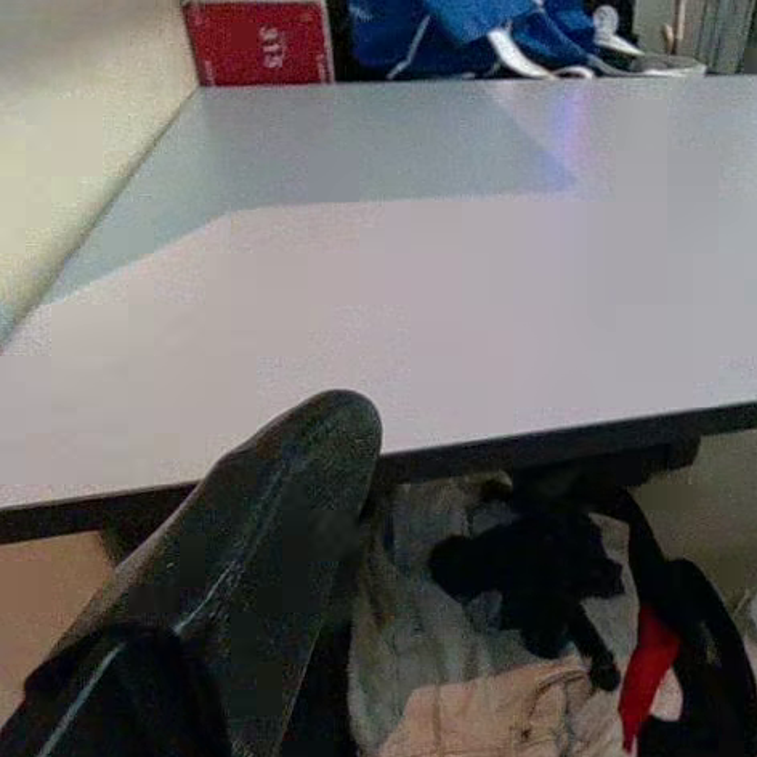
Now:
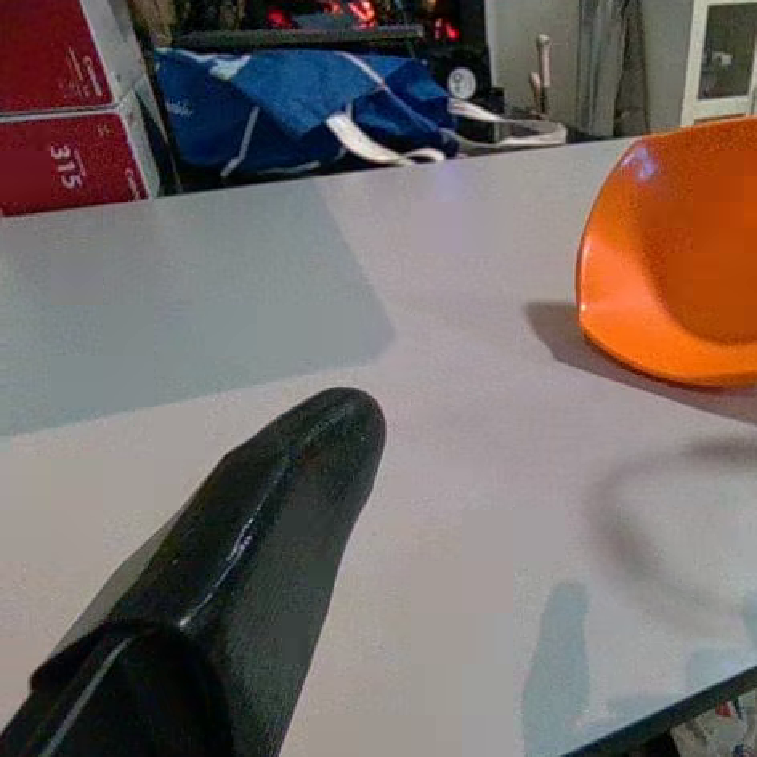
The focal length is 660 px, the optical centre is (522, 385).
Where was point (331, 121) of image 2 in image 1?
[492, 34]
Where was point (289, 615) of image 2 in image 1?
on the gripper
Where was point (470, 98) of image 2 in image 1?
[613, 34]
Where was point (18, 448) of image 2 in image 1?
[287, 212]
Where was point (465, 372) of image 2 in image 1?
[645, 203]
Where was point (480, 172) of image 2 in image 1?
[628, 89]
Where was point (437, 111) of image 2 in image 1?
[583, 40]
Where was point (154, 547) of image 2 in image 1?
on the gripper
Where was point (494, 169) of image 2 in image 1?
[642, 88]
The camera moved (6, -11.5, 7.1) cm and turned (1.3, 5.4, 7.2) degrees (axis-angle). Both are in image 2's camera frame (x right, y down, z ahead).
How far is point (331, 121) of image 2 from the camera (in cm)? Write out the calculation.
Match in image 1: (492, 34)
Lens distortion: small
Corrected for the turn = (492, 34) rotated by (-1.3, -5.4, -7.2) degrees = (387, 59)
Disparity in y = 59 − 121 = -62 px
Pixels from centre = 59 − 385 = -326 px
Depth = (focal length × move down − pixels from centre × move ahead) / disparity = (660 × (-11.5) − (-326) × 7.1) / (-62) = (-7590 − (-2314.6)) / (-62) = -5275.4 / (-62) = 85.1 cm
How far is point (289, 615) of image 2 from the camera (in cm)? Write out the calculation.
Match in image 1: it moves with the camera, so can't triangulate
Depth ≈ 7.3 cm
